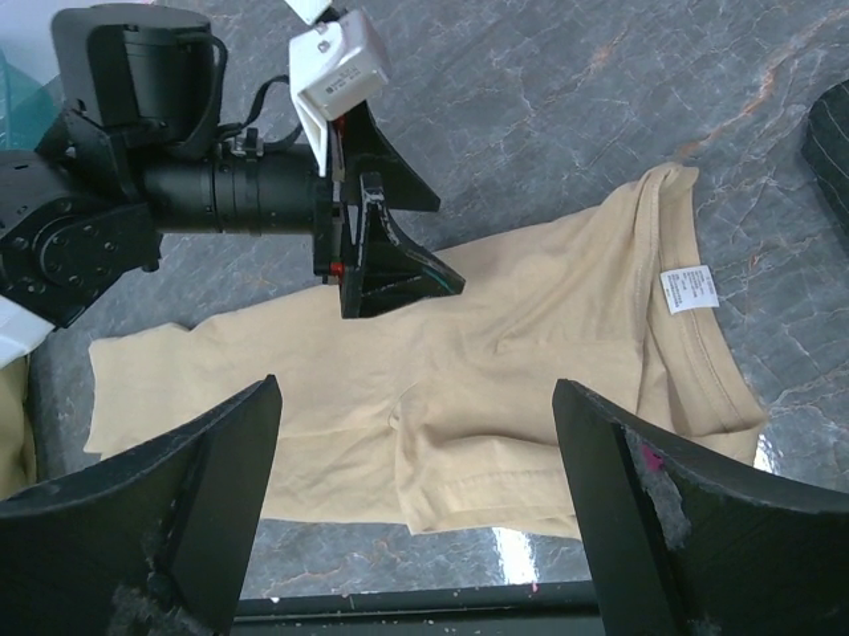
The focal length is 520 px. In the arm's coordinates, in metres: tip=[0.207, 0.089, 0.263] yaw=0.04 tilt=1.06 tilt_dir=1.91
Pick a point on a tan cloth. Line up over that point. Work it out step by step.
Tan cloth: at (417, 424)
Spot straight below the gripper: (579, 384)
Offset right in the picture ≈ -0.118 m
Offset up in the picture ≈ -0.030 m
Picture right, in the arm's axes = (cos(yaw), sin(yaw)) = (cos(0.04), sin(0.04)) = (0.999, 0.040)
Picture up, in the arm's axes = (-sin(yaw), cos(yaw)) = (-0.040, 0.999)
Move = offset right · picture right + offset up · picture up = -0.118 · (0.999, 0.040) + (-0.030) · (-0.040, 0.999) = (-0.117, -0.035) m
Goal = tip + move = (0.207, 0.089) + (-0.117, -0.035) = (0.090, 0.054) m
Distance to move = √((-0.117)² + (-0.035)²) = 0.122 m
Lined up to begin with (within 0.02 m)? 0.122 ≥ 0.02, so no
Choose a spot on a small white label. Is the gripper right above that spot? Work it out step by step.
Small white label: at (687, 288)
Spot straight below the gripper: (579, 384)
Offset right in the picture ≈ 0.075 m
Offset up in the picture ≈ 0.063 m
Picture right, in the arm's axes = (cos(yaw), sin(yaw)) = (cos(0.04), sin(0.04)) = (0.999, 0.040)
Picture up, in the arm's axes = (-sin(yaw), cos(yaw)) = (-0.040, 0.999)
Move = offset right · picture right + offset up · picture up = 0.075 · (0.999, 0.040) + 0.063 · (-0.040, 0.999) = (0.072, 0.066) m
Goal = tip + move = (0.207, 0.089) + (0.072, 0.066) = (0.279, 0.155) m
Distance to move = √(0.072² + 0.066²) = 0.098 m
Lined up (within 0.02 m)? 0.098 ≥ 0.02, so no
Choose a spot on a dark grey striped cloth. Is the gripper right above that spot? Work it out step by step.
Dark grey striped cloth: at (827, 135)
Spot straight below the gripper: (579, 384)
Offset right in the picture ≈ 0.151 m
Offset up in the picture ≈ 0.142 m
Picture right, in the arm's axes = (cos(yaw), sin(yaw)) = (cos(0.04), sin(0.04)) = (0.999, 0.040)
Picture up, in the arm's axes = (-sin(yaw), cos(yaw)) = (-0.040, 0.999)
Move = offset right · picture right + offset up · picture up = 0.151 · (0.999, 0.040) + 0.142 · (-0.040, 0.999) = (0.145, 0.148) m
Goal = tip + move = (0.207, 0.089) + (0.145, 0.148) = (0.352, 0.237) m
Distance to move = √(0.145² + 0.148²) = 0.207 m
Lined up (within 0.02 m)? 0.207 ≥ 0.02, so no
